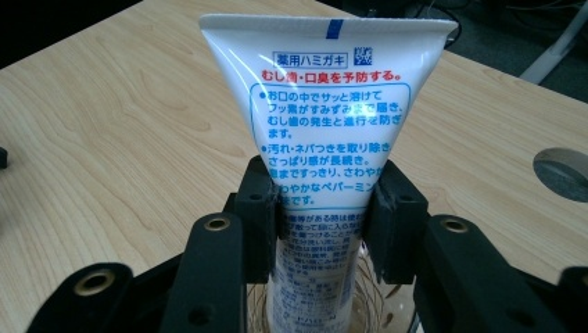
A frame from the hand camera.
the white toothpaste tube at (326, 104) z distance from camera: 7.7 cm
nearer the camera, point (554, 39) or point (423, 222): point (423, 222)
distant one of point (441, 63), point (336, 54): point (441, 63)
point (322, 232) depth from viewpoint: 8.5 cm
